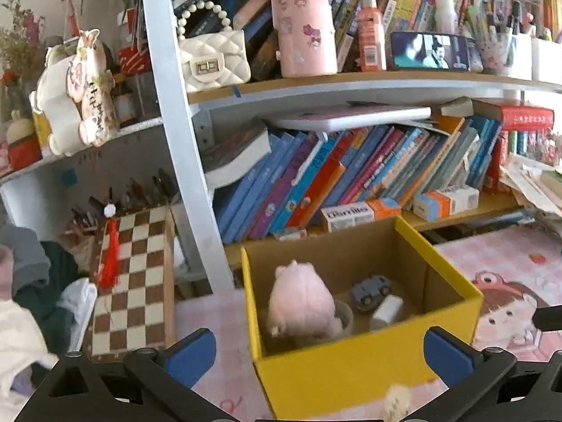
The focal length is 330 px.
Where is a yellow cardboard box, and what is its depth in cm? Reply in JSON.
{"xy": [364, 370], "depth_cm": 31.2}
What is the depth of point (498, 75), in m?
0.50
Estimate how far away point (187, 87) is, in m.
0.41
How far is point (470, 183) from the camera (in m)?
0.69
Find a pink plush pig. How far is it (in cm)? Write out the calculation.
Location: (302, 304)
Edges: (269, 297), (334, 303)
Size in pixels = sqrt((334 - 269)**2 + (303 - 297)**2) = 65 px
Real size ~ 7.4 cm
Distance = focal length * real size / size in pixels = 330 * 7.4 / 65 = 37.6 cm
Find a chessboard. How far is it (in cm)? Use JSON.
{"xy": [132, 282], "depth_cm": 44.0}
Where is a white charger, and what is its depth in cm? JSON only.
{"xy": [387, 309], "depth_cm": 41.7}
